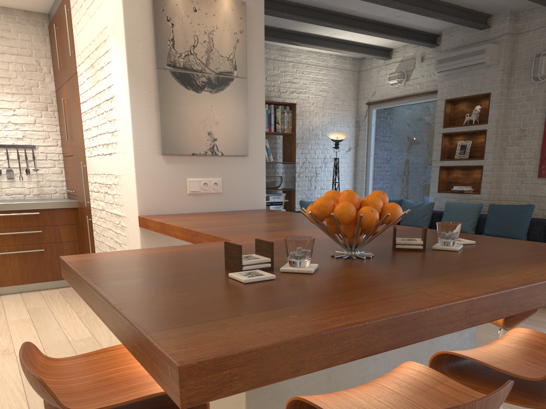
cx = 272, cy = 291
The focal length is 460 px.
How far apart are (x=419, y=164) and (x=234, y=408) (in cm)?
674

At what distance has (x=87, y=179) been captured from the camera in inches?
169

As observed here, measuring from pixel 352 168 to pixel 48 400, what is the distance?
25.7 ft

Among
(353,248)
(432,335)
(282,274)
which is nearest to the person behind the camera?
(432,335)

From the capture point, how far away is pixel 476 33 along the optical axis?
5.86 metres

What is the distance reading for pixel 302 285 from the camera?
1188 millimetres

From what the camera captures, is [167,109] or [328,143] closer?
[167,109]

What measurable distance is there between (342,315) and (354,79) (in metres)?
7.92

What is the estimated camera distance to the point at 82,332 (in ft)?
11.8

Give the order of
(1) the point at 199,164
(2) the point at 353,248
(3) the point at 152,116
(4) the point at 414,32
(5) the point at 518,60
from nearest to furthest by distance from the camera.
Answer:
(2) the point at 353,248
(3) the point at 152,116
(1) the point at 199,164
(5) the point at 518,60
(4) the point at 414,32

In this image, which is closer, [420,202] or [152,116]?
[152,116]

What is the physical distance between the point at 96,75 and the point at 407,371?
3.37 m

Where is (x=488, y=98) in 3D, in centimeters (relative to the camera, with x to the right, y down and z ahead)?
(280, -249, 602)

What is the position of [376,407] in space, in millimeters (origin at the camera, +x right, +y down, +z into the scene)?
(245, 275, 1098)

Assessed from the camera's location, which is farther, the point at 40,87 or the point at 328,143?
the point at 328,143

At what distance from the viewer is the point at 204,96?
10.3 feet

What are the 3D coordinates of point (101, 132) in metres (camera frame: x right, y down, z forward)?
(-1.34, -1.24, 3.62)

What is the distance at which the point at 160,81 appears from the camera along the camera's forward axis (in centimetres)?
297

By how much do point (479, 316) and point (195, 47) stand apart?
274cm

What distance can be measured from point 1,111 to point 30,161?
21.4 inches

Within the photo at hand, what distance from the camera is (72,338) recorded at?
3.45 meters

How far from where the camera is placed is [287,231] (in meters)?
2.23

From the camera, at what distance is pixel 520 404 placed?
48.5 inches
